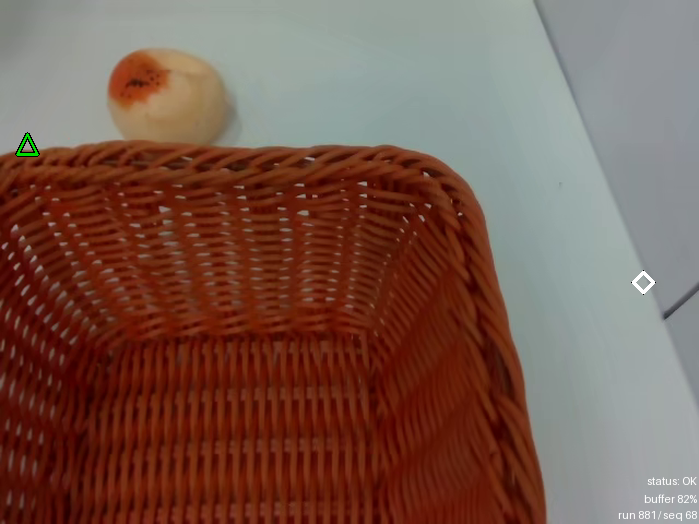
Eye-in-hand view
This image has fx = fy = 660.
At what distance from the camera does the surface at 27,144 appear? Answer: ~39.0 cm
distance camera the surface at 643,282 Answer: ~39.4 cm
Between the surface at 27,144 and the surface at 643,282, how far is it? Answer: ~37.1 cm
